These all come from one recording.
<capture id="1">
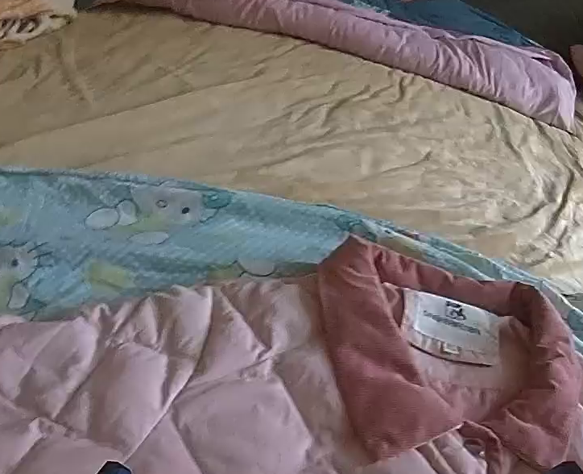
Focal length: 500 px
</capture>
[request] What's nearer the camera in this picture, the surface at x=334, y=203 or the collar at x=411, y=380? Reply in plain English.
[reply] Of the surface at x=334, y=203 and the collar at x=411, y=380, the camera is closer to the collar at x=411, y=380.
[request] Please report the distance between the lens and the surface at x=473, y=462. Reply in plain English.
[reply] The camera is separated from the surface at x=473, y=462 by 29.0 centimeters.
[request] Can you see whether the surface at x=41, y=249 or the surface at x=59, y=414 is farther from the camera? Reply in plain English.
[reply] Of the surface at x=41, y=249 and the surface at x=59, y=414, the one with the larger depth is the surface at x=41, y=249.
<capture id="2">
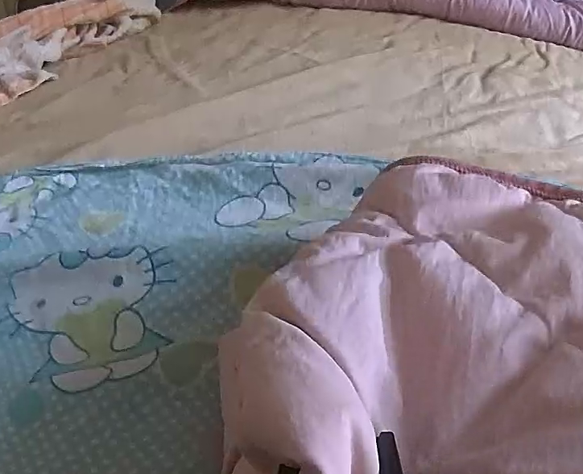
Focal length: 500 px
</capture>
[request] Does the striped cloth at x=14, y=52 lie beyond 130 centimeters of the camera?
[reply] No
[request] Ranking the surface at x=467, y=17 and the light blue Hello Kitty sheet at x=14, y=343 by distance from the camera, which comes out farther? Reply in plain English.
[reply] In terms of distance to the camera, between the surface at x=467, y=17 and the light blue Hello Kitty sheet at x=14, y=343 the larger belongs to the surface at x=467, y=17.
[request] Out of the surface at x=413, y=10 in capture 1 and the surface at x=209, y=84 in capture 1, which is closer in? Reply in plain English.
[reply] Of the two, the surface at x=413, y=10 in capture 1 and the surface at x=209, y=84 in capture 1, the one nearest the camera is the surface at x=209, y=84 in capture 1.
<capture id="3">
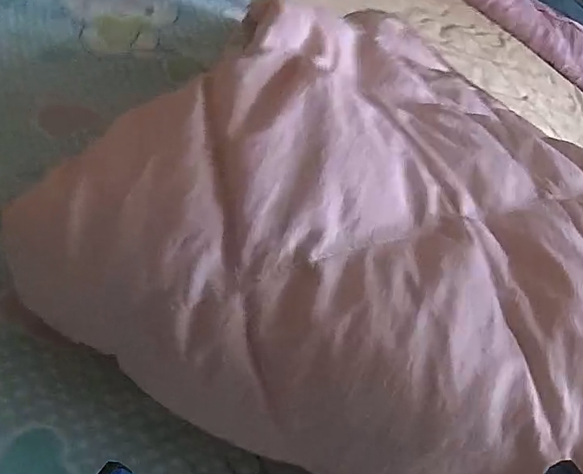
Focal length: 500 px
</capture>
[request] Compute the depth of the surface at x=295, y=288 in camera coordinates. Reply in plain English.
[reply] Along the camera's viewing axis, the surface at x=295, y=288 is 11.4 centimeters out.
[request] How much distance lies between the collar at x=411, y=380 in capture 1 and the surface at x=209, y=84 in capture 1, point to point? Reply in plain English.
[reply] The segment joining the collar at x=411, y=380 in capture 1 and the surface at x=209, y=84 in capture 1 has a length of 56.2 centimeters.
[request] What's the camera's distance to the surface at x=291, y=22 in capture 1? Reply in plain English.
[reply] Seen from the camera, the surface at x=291, y=22 in capture 1 lies at a depth of 98.0 centimeters.
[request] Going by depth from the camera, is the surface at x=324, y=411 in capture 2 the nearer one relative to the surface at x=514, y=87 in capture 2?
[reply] Yes
